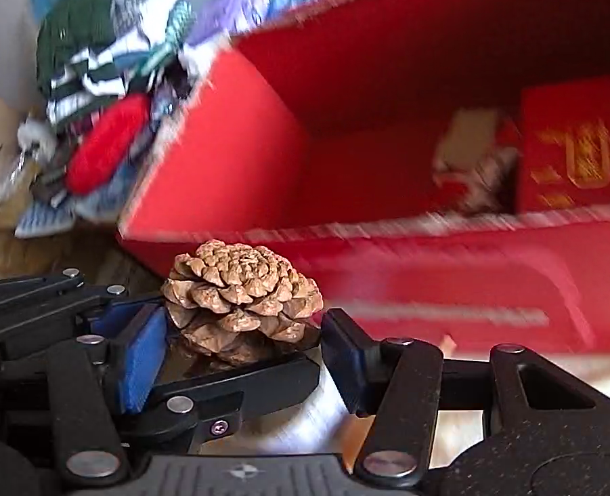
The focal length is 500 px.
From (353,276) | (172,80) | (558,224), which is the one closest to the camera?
(558,224)

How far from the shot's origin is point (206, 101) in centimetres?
33.3

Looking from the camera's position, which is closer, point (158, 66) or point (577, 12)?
point (577, 12)

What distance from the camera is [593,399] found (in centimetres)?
7.3

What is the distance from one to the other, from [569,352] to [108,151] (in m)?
0.60

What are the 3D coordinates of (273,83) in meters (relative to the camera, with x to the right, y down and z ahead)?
(-0.024, -0.131, 0.387)

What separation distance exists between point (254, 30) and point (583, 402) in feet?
1.10

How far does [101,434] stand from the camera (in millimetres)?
63

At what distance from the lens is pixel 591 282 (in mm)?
169

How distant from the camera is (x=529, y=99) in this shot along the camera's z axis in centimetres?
28.0

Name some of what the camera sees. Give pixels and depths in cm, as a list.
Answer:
- crumpled pale scrap (464, 146): 30.6 cm
- red cardboard box (441, 295): 21.0 cm
- brown pine cone (241, 298): 12.3 cm

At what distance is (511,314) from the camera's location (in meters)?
0.21

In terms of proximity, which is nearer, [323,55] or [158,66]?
[323,55]

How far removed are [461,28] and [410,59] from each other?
4.7 cm

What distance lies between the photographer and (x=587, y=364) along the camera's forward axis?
0.22 metres

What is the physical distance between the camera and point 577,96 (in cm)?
26.2

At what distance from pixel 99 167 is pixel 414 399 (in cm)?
64.9

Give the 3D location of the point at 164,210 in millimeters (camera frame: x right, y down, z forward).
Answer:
(-86, -23, 303)
